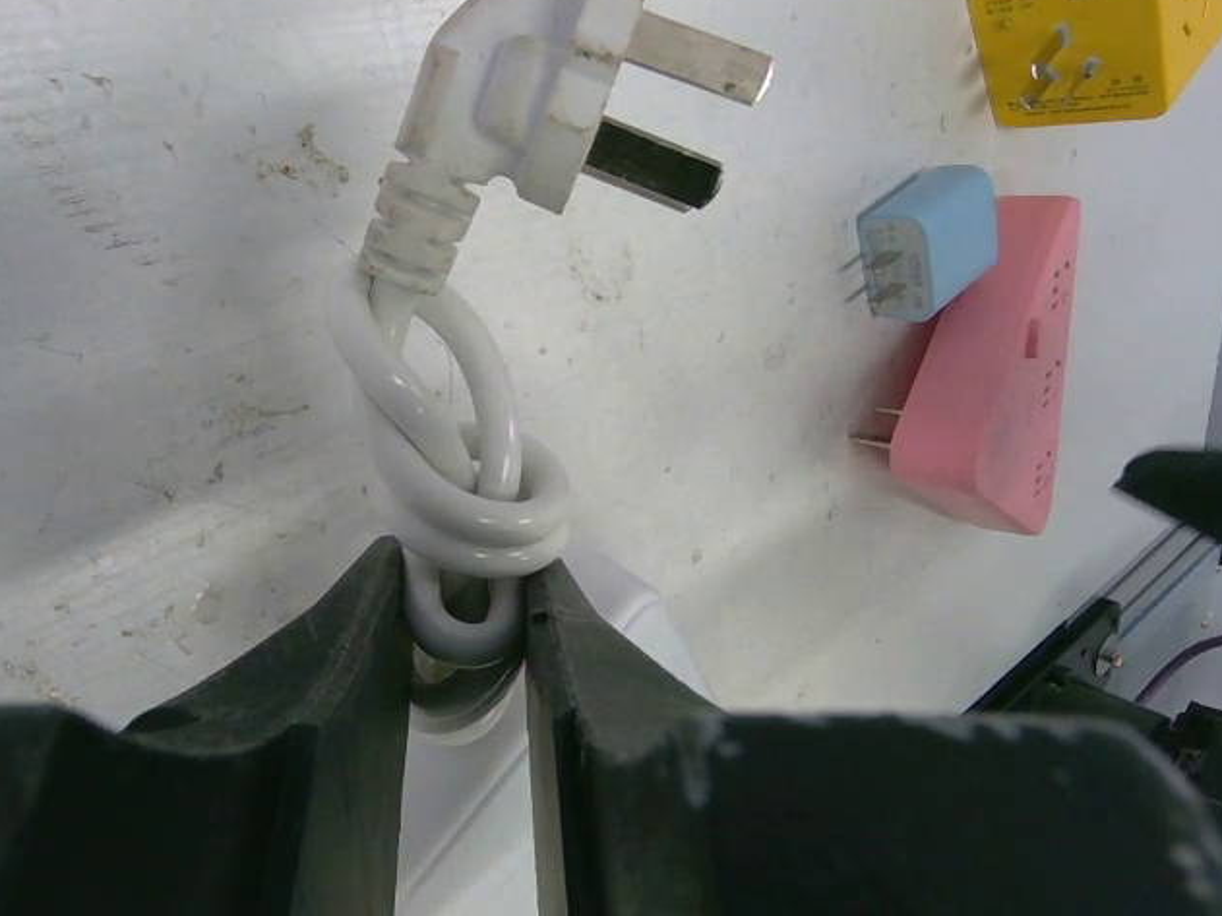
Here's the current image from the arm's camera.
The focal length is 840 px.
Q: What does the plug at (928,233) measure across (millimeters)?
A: 52
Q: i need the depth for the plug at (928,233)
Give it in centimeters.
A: 28.6
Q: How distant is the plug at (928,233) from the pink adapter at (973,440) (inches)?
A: 2.9
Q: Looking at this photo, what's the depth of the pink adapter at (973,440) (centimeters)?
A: 29.4
